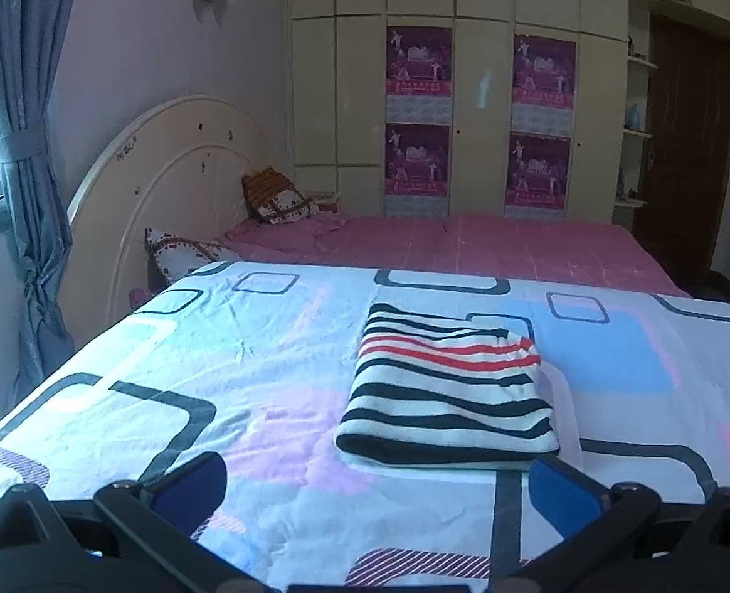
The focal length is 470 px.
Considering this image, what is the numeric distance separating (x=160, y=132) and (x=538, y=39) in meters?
2.117

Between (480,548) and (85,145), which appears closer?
(480,548)

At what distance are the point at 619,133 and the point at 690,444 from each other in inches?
103.32

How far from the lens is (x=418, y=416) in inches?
16.84

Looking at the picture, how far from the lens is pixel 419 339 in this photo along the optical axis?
56.3cm

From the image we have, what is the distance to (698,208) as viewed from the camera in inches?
114.10

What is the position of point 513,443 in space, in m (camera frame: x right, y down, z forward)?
(0.137, 0.133, 0.399)

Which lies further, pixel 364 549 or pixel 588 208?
pixel 588 208

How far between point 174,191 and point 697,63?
136.81 inches

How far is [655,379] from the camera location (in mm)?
547

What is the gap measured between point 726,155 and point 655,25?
1134 millimetres

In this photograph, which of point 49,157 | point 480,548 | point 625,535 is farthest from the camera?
point 49,157

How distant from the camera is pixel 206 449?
0.431m

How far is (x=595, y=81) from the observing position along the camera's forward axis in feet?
7.676

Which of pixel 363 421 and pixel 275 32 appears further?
pixel 275 32

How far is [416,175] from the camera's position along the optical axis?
9.014 feet

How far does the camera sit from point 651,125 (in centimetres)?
272.6

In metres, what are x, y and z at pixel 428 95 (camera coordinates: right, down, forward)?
(0.355, -1.177, 2.545)

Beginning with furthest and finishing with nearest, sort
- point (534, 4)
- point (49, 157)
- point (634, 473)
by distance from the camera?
point (534, 4)
point (49, 157)
point (634, 473)

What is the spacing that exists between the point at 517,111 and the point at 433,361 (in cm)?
245.1

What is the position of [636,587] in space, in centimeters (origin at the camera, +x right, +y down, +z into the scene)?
(4.0, 4.2, 5.0)

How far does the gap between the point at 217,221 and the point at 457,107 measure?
155.8 cm

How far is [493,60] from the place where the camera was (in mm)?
2398
